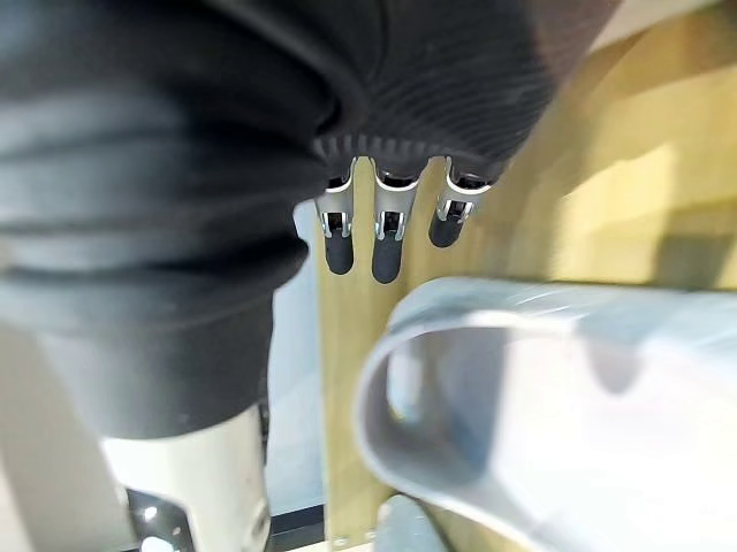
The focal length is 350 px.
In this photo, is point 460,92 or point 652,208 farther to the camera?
point 652,208

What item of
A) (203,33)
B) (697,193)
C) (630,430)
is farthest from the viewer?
(630,430)

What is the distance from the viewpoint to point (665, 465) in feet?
0.35

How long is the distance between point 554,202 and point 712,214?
0.05 metres

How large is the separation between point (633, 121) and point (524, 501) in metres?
0.15

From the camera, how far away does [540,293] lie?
4.65 inches

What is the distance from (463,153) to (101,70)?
0.07 meters

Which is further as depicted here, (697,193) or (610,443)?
(610,443)

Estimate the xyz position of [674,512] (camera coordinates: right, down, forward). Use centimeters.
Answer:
(10.3, 7.3, 10.9)

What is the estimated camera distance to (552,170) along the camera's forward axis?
12.6 cm

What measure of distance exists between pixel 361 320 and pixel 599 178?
0.18 metres

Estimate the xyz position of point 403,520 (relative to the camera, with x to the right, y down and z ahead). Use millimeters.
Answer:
(36, 182, 272)

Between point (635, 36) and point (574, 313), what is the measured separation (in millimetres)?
74

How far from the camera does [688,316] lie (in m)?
0.09

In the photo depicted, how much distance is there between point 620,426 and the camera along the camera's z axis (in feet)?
0.38

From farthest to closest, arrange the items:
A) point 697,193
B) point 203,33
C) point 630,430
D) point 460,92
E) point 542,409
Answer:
point 542,409, point 630,430, point 697,193, point 460,92, point 203,33

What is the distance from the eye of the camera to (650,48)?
86 mm

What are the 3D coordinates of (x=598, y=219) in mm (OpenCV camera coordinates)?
(77, -22, 111)

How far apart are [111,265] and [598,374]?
0.14 metres

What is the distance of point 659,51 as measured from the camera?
85mm

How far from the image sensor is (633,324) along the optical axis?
92 mm

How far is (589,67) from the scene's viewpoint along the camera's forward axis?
4.08 inches
